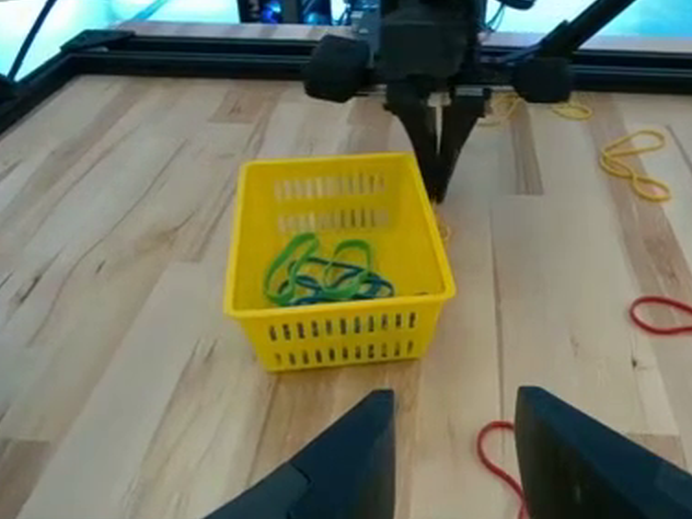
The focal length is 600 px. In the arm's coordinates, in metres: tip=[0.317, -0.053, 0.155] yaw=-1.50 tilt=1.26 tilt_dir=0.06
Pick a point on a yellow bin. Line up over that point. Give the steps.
Yellow bin: pixel (339, 196)
Spot straight below the gripper: below the image
Error right in the image ~ -0.055 m
Error up in the image ~ 0.297 m
Image right, in the arm's axes = (cos(yaw), sin(yaw)) = (cos(-1.50), sin(-1.50)) = (0.071, -0.997)
Image up, in the arm's axes = (-sin(yaw), cos(yaw)) = (0.997, 0.071)
Move = error right * image right + error up * image up = -0.055 * (0.071, -0.997) + 0.297 * (0.997, 0.071) = (0.292, 0.076) m
Goal = tip + move = (0.317, -0.053) + (0.292, 0.076) = (0.609, 0.023) m
Distance to move = sqrt(0.292**2 + 0.076**2) = 0.302 m
Lined up already (within 0.02 m)? 0.302 >= 0.02, so no
